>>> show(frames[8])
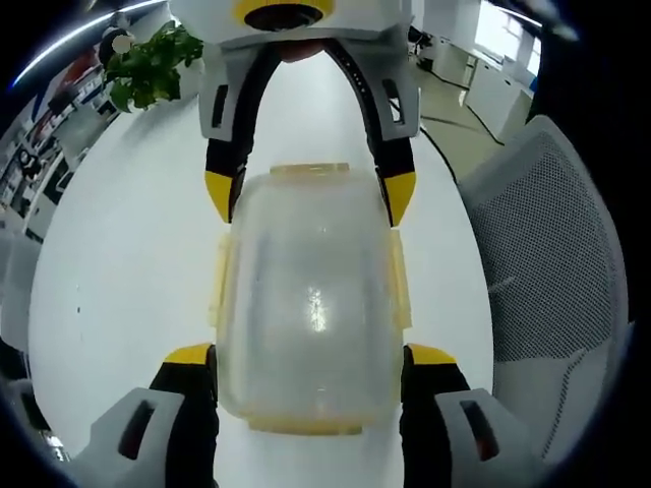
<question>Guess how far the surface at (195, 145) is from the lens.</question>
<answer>Maybe 30.6 centimetres.</answer>
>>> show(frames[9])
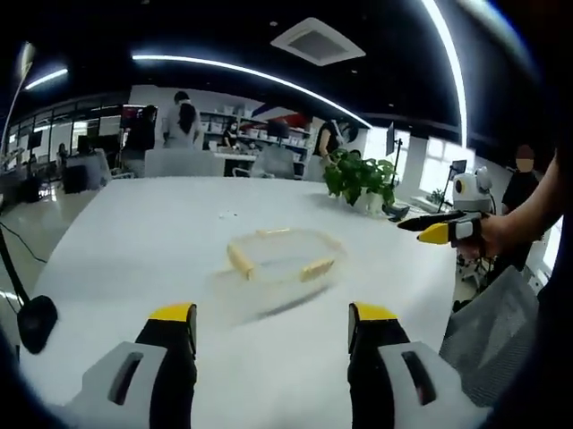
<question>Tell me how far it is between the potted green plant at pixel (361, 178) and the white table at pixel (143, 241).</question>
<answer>roughly 78.8 centimetres</answer>
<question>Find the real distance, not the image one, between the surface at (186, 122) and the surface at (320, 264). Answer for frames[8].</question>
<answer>They're about 45.4 centimetres apart.</answer>
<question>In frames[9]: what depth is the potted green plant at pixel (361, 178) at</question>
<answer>Its depth is about 74.1 centimetres.</answer>
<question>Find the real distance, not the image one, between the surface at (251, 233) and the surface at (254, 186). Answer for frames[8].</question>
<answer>~4.3 centimetres</answer>
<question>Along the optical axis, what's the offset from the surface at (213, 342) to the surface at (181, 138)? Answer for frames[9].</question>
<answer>My estimate is 183.3 centimetres.</answer>
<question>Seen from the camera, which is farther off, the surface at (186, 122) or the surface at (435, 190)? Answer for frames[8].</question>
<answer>Farther: the surface at (186, 122)</answer>
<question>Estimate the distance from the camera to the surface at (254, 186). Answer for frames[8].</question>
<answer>Approximately 17.8 centimetres.</answer>
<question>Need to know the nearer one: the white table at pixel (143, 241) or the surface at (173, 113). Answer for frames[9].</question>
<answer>Closer: the white table at pixel (143, 241)</answer>
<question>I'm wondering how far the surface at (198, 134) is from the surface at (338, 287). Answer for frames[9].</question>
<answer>Approximately 260.1 centimetres.</answer>
